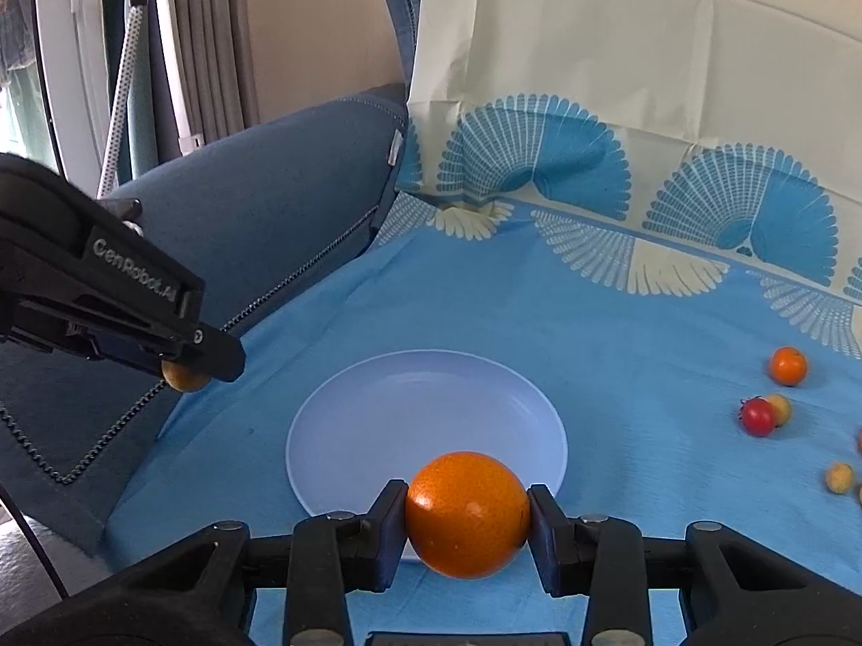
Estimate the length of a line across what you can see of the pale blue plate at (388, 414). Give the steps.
True size ~ 19.4 cm
Edges: (286, 441), (557, 414)
Apparent size = sqrt((557 - 286)**2 + (441 - 414)**2) = 272 px
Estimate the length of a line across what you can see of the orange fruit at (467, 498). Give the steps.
True size ~ 3.2 cm
Edges: (467, 452), (467, 578)
Apparent size = 578 - 452 = 126 px
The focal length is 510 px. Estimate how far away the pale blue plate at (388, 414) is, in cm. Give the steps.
Depth = focal length * true size / apparent size = 510 * 19.4 / 272 = 36.4 cm
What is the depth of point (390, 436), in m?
0.374
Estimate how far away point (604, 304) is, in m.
0.517
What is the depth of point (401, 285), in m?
0.533
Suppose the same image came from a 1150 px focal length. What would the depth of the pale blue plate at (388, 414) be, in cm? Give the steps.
Depth = focal length * true size / apparent size = 1150 * 19.4 / 272 = 82.0 cm
